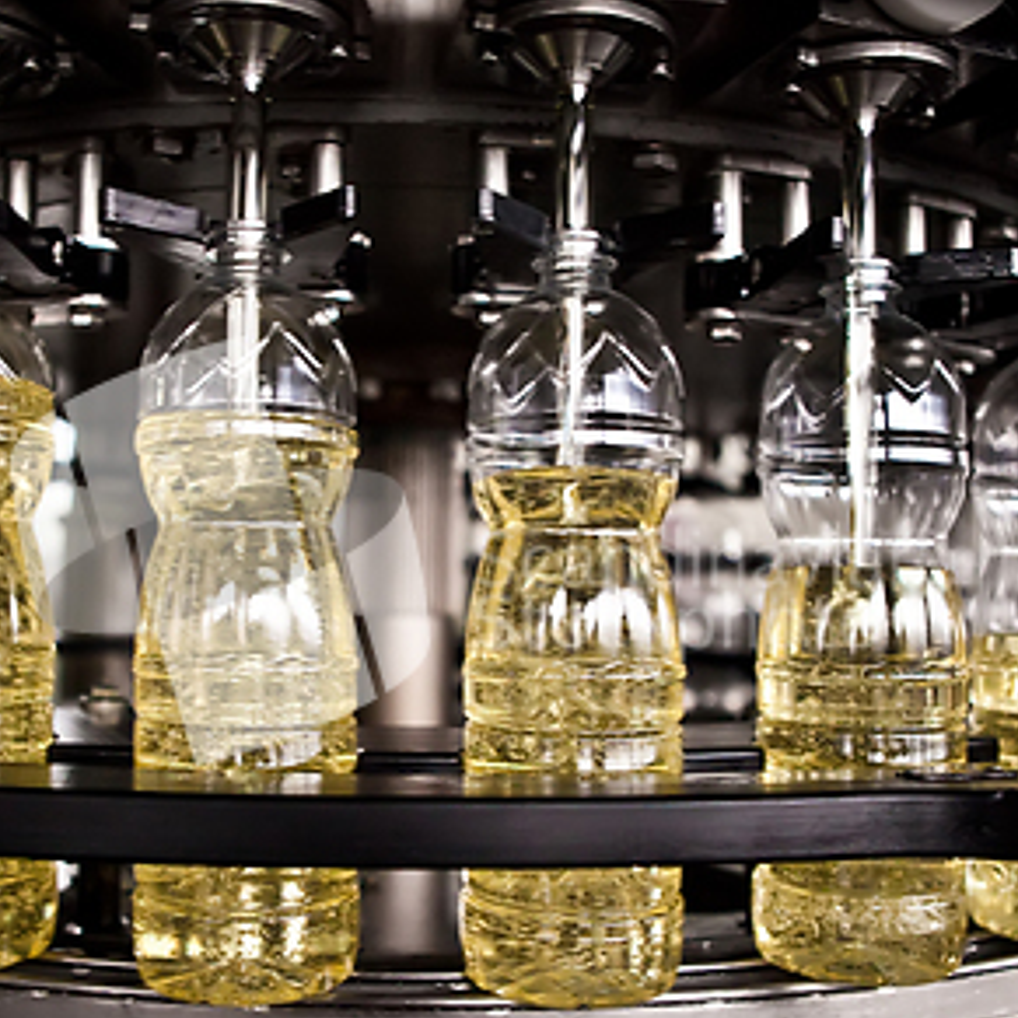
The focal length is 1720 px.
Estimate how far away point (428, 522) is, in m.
0.80
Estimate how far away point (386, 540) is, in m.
0.80
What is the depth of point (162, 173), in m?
0.78
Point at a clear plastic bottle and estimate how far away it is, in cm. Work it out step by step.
Position in the image: (246, 613)
Edge pixels: (239, 998), (246, 222)
Apparent size = sqrt((246 - 239)^2 + (998 - 222)^2) = 776 px
Actual size ≈ 28.7 cm
Depth = focal length * actual size / apparent size = 1720 * 28.7 / 776 = 63.6 cm
